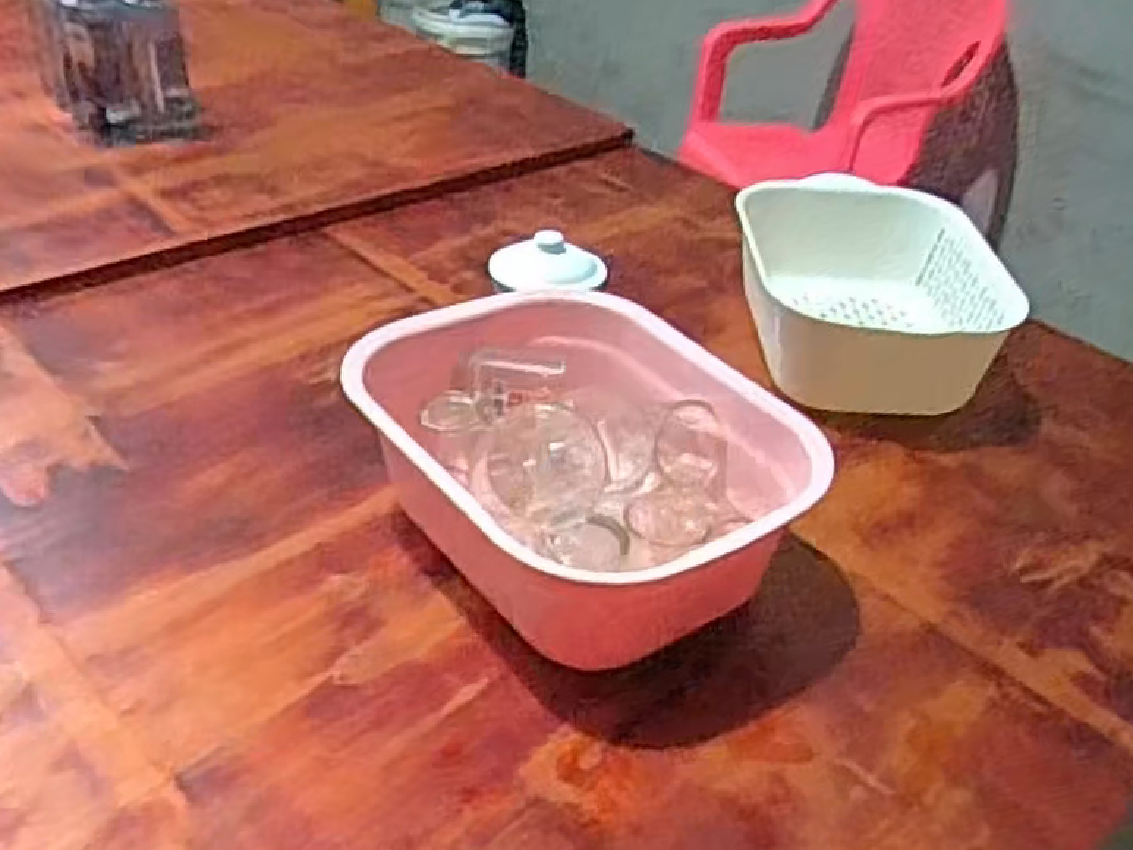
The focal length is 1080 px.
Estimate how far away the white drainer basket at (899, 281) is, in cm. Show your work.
Edges: (746, 299), (1029, 299)
Actual span ≈ 25.2 cm
Span in pixels = 1029 - 746 = 283 px
Depth = focal length × actual span / span in pixels = 1080 × 25.2 / 283 = 96.2 cm
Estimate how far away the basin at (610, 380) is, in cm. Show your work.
Edges: (426, 311), (728, 613)
Actual span ≈ 28.1 cm
Span in pixels = √((728 - 426)² + (613 - 311)²) = 427 px
Depth = focal length × actual span / span in pixels = 1080 × 28.1 / 427 = 71.1 cm
